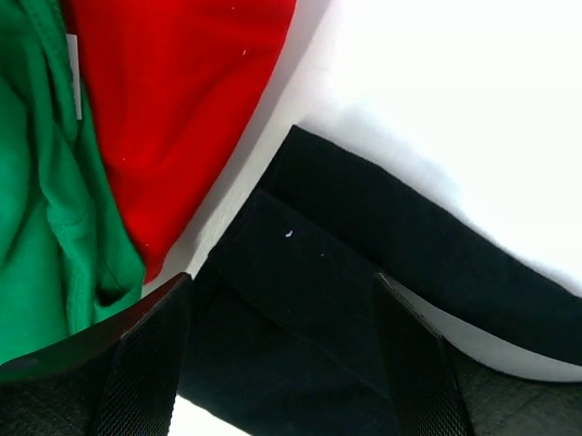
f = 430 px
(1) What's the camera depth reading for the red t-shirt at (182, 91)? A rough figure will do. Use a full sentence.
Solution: The camera sees the red t-shirt at (182, 91) at a depth of 15 cm.
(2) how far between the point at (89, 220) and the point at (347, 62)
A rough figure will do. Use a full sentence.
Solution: The direct distance between the point at (89, 220) and the point at (347, 62) works out to 12 cm.
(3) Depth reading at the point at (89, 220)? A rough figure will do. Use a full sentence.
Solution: The point at (89, 220) sits 16 cm from the camera.
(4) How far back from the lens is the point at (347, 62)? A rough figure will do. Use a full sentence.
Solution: From the look of it, the point at (347, 62) is 19 cm from the camera.
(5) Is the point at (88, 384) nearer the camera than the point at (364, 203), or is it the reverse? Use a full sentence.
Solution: Of the point at (88, 384) and the point at (364, 203), the shallower in depth is the point at (88, 384).
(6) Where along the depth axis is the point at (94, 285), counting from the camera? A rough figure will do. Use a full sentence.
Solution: The point at (94, 285) appears at a camera distance of 17 cm.
